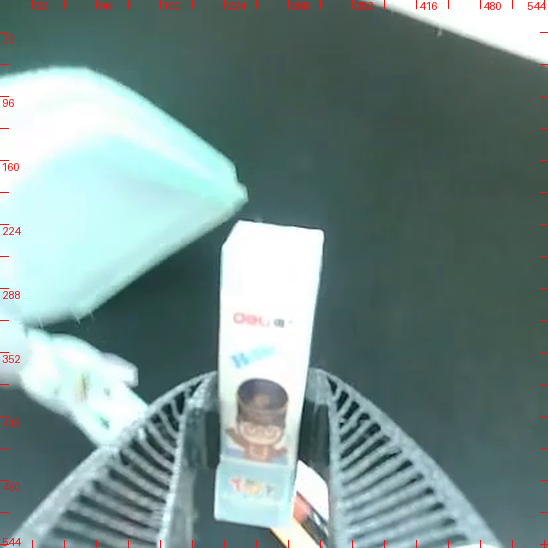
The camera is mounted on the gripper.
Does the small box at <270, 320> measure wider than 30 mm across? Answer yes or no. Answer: No.
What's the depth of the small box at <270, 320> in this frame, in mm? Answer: It's roughly 117 mm from the lens.
